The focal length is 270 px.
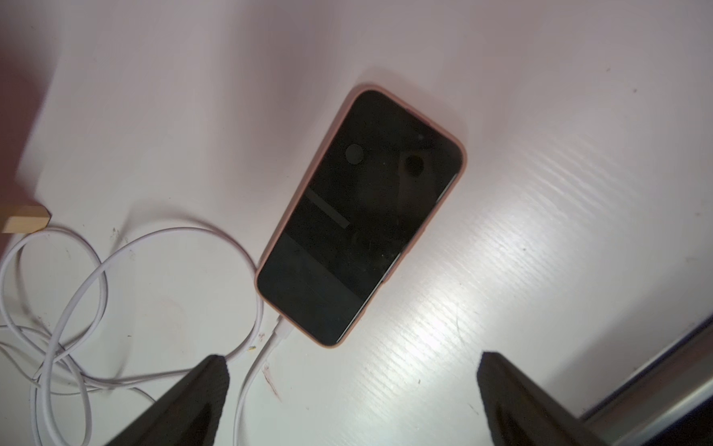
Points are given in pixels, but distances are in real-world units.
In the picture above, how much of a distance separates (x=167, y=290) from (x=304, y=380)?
0.130 meters

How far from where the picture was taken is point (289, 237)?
17.9cm

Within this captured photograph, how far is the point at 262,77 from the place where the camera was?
173 mm

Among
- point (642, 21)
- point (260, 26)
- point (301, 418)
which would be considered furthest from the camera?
point (301, 418)

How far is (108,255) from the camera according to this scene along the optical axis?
0.224 meters

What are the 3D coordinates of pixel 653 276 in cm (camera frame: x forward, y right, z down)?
(15.1, 16.0, 2.7)

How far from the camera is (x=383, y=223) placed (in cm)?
16.6

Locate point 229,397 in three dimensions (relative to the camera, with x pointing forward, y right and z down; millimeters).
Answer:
(222, -105, 133)

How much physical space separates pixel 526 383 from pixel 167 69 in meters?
0.254

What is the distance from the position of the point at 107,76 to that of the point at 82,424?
1.020ft

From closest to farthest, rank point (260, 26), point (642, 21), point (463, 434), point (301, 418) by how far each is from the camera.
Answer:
point (642, 21), point (260, 26), point (463, 434), point (301, 418)

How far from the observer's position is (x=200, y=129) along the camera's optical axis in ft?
0.615

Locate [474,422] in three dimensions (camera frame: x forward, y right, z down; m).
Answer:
(0.185, 0.079, 0.124)

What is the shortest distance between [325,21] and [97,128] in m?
0.194

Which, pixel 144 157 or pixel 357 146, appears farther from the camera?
pixel 144 157

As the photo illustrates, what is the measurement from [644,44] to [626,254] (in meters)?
0.099

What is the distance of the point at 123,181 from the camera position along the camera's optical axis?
207mm

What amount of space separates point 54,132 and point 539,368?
39.2 centimetres

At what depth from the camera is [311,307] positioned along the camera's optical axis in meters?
0.184

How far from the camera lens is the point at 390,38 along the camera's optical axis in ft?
0.509

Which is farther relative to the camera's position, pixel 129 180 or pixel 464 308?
pixel 129 180

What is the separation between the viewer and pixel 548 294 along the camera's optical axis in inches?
6.40

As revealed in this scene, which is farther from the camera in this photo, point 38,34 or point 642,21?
point 38,34
